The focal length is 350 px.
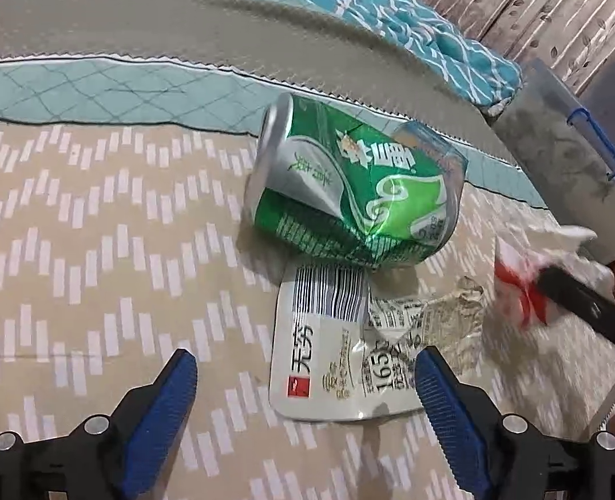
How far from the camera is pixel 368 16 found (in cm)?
61.6

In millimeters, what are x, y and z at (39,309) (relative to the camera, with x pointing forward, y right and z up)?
(101, -100, -21)

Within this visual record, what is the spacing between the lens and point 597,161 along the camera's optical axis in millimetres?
504

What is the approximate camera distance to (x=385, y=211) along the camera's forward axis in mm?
148

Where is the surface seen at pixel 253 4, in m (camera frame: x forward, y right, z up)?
(0.388, -0.073, 0.334)

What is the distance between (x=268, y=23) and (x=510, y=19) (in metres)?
1.31

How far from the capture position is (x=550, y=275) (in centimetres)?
16.8

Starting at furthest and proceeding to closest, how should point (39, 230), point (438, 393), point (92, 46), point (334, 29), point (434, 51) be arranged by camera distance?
point (434, 51) > point (334, 29) > point (92, 46) > point (39, 230) > point (438, 393)

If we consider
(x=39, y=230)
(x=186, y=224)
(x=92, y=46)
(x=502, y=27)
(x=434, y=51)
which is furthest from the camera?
(x=502, y=27)

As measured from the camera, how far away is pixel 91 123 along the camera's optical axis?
16.2cm

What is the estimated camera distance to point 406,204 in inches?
6.05

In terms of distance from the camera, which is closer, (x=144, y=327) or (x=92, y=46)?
(x=144, y=327)

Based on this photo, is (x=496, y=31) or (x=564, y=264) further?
(x=496, y=31)

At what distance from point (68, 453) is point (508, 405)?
23.8 centimetres

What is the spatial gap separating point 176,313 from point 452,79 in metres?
0.73

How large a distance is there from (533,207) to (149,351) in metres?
0.51

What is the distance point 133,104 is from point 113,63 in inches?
2.31

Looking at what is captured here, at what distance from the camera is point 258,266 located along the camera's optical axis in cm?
16.2

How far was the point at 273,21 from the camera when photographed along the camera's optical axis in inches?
15.43

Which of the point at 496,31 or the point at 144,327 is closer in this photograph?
the point at 144,327

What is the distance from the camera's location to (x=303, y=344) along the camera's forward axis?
0.484 ft

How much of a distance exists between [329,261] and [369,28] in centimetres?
54.3

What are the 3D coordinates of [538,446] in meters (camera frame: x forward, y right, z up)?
(0.058, 0.053, -0.044)
